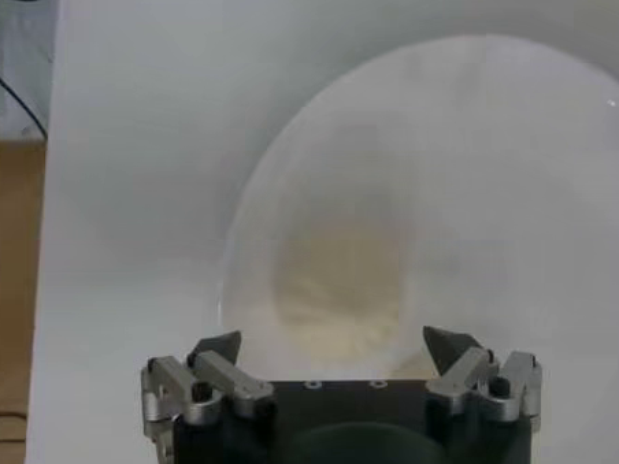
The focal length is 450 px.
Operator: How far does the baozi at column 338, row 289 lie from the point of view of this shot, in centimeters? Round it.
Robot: 28
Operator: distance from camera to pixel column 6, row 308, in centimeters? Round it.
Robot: 101
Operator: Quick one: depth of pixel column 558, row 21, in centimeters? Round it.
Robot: 29
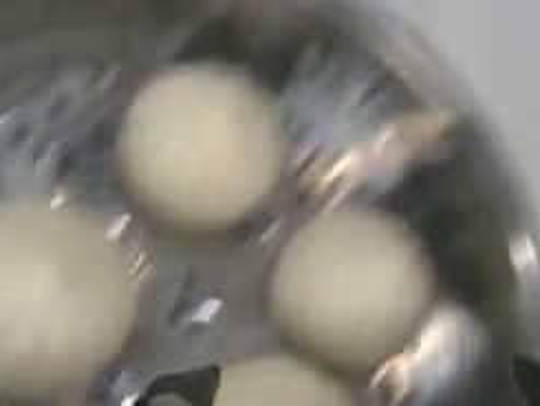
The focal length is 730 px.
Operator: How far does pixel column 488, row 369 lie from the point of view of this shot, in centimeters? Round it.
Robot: 32
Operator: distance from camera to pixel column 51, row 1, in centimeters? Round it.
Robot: 33
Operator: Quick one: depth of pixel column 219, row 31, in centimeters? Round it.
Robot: 37
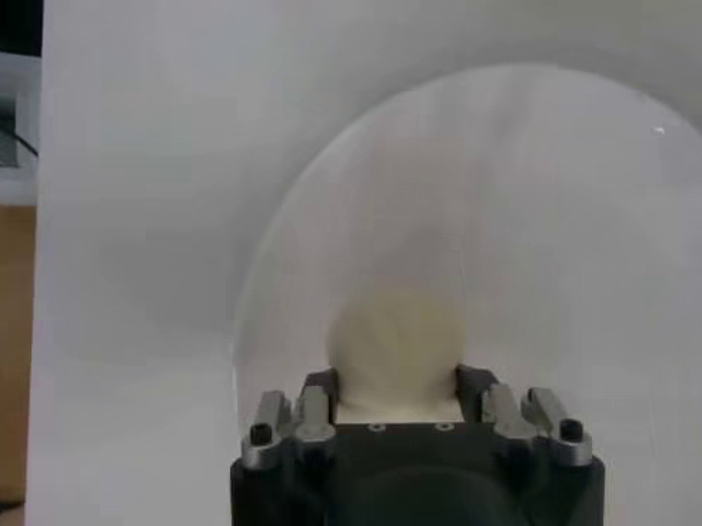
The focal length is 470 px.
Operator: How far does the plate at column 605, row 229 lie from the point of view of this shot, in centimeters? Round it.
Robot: 27
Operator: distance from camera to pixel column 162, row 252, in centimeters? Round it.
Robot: 26
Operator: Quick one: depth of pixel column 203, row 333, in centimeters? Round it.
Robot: 26
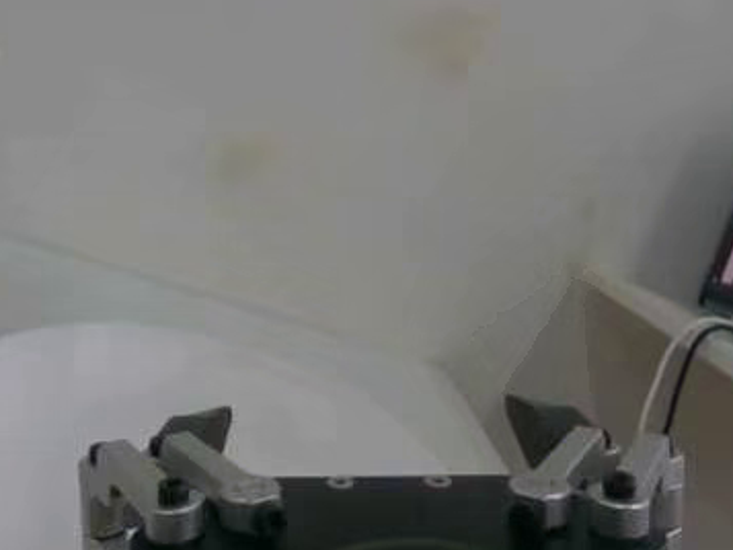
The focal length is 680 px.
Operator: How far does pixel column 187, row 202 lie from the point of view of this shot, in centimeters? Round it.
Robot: 67
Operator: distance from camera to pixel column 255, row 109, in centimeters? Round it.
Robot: 66
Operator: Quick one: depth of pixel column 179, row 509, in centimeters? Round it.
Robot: 14
